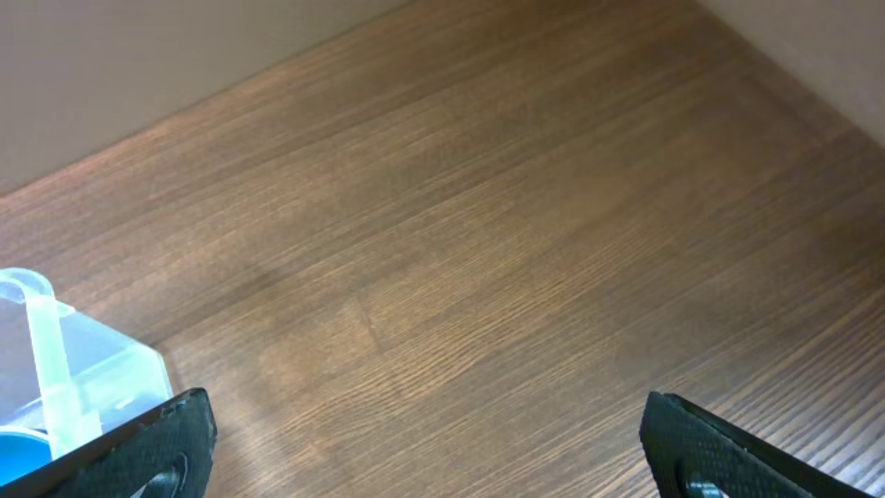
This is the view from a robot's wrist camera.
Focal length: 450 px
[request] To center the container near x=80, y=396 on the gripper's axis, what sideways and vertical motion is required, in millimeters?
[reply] 190 mm left and 98 mm down
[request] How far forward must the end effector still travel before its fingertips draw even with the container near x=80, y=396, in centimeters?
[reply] 10.8 cm
